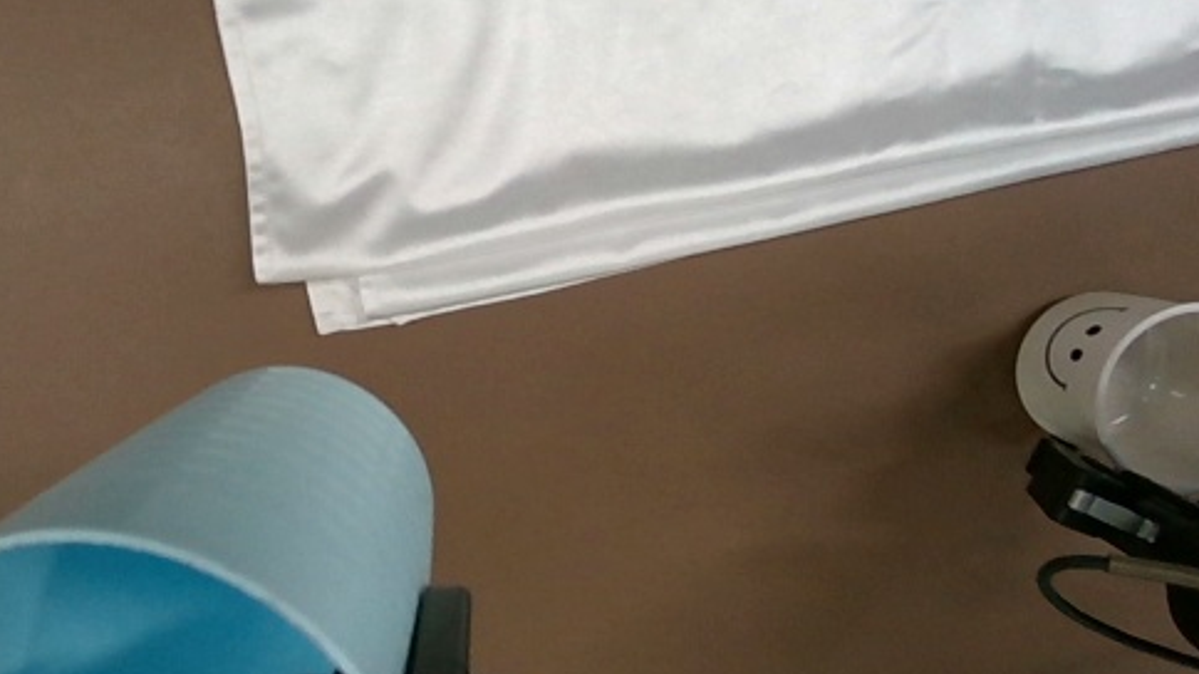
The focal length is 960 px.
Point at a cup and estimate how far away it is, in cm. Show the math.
Position in the image: (1145, 382)
Opposite edges: (1131, 468), (1148, 298)
Size in pixels = √((1148 - 1131)² + (468 - 298)²) = 171 px
True size ≈ 8.5 cm
Depth = focal length · true size / size in pixels = 960 · 8.5 / 171 = 47.7 cm
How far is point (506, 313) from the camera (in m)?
0.55
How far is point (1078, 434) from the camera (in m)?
0.49
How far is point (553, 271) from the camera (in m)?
0.54
